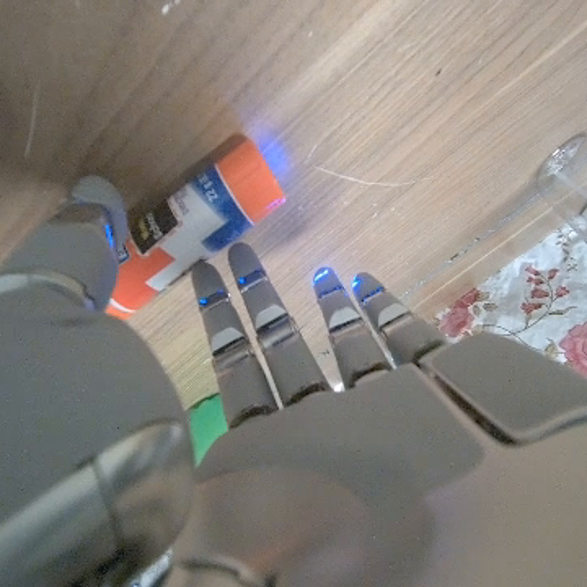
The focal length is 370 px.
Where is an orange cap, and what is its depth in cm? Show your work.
Pixel: (248, 176)
Endpoints: (232, 192), (268, 168)
Size in pixels = sqrt((268 - 232)**2 + (192 - 168)**2) = 43 px
Physical size ~ 1.6 cm
Depth = focal length * physical size / size in pixels = 370 * 1.6 / 43 = 13.8 cm
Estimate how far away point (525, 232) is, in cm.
52.5
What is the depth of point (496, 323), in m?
0.625
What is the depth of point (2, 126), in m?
0.104
